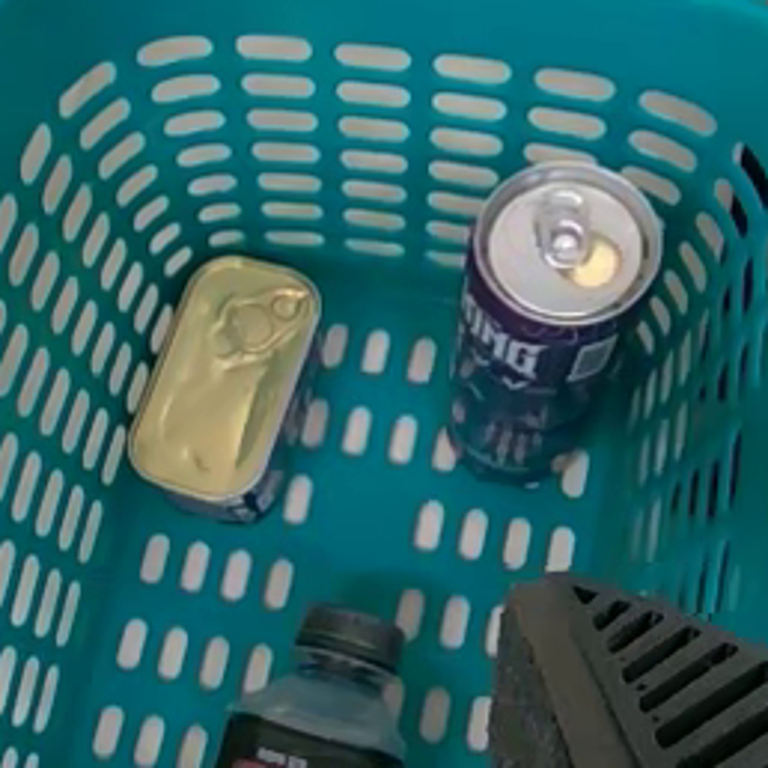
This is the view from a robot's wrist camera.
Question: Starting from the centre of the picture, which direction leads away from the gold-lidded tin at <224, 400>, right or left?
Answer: Right.

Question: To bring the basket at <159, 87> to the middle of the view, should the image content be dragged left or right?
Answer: Right.

